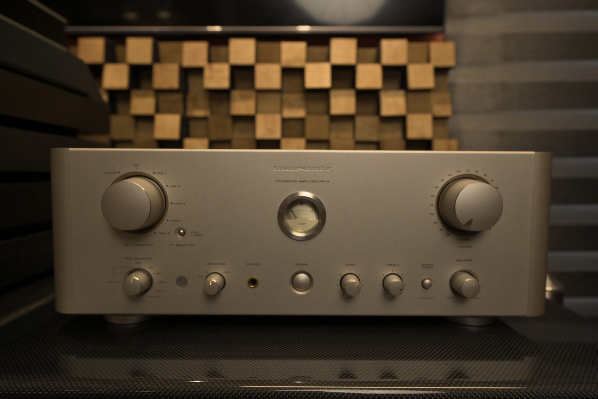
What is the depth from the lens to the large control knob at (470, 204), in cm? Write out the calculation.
Edges: (437, 206), (503, 206)
True size across the line of sight ~ 5.6 cm
Size in the image = 503 - 437 = 66 px
Focal length ~ 400 px
Distance = focal length * true size / size in the image = 400 * 5.6 / 66 = 33.9 cm
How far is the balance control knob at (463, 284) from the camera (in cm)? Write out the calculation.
Edges: (450, 284), (479, 285)
True size across the line of sight ~ 2.6 cm
Size in the image = sqrt((479 - 450)**2 + (285 - 284)**2) = 29 px
Distance = focal length * true size / size in the image = 400 * 2.6 / 29 = 35.9 cm
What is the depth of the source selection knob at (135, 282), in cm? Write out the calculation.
Edges: (122, 283), (152, 283)
True size across the line of sight ~ 2.6 cm
Size in the image = 152 - 122 = 30 px
Distance = focal length * true size / size in the image = 400 * 2.6 / 30 = 34.7 cm
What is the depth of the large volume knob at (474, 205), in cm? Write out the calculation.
Edges: (437, 205), (503, 205)
True size across the line of sight ~ 5.6 cm
Size in the image = 503 - 437 = 66 px
Distance = focal length * true size / size in the image = 400 * 5.6 / 66 = 33.9 cm
